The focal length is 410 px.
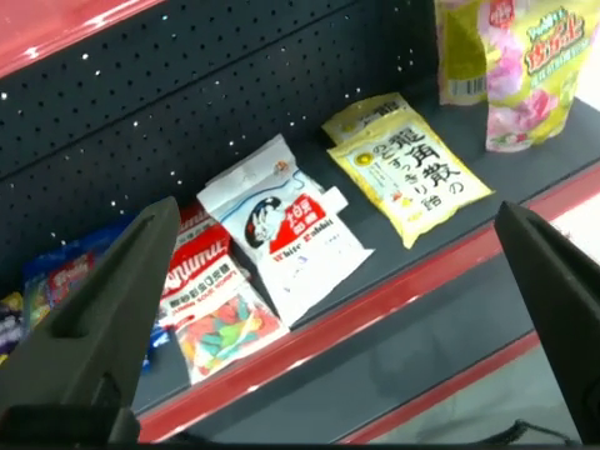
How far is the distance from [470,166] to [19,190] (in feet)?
1.94

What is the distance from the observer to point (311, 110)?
63.1cm

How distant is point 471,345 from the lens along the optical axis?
783 millimetres

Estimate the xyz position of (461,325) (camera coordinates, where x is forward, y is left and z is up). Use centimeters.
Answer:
(81.0, -32.1, -20.0)

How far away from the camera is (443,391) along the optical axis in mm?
767

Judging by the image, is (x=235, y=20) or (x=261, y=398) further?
(x=261, y=398)

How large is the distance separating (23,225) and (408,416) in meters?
0.71

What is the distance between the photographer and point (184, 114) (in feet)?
1.83

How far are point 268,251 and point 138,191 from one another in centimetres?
23.3

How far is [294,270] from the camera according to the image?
0.49 m

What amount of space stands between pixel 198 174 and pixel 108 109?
153 millimetres

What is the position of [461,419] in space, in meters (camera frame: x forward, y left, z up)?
(0.825, -0.329, -0.395)

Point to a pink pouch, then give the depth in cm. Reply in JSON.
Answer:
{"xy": [530, 50], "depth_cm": 46.3}

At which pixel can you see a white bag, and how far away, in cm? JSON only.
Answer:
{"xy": [284, 231], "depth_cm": 51.8}

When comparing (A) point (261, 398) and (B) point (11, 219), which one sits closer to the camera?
(B) point (11, 219)

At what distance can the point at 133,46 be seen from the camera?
482 mm

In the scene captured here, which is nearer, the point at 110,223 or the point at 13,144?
the point at 13,144

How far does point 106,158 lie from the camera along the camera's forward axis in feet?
1.82

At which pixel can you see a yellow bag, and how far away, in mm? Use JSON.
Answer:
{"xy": [411, 163], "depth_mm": 544}

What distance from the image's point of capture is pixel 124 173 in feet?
1.90
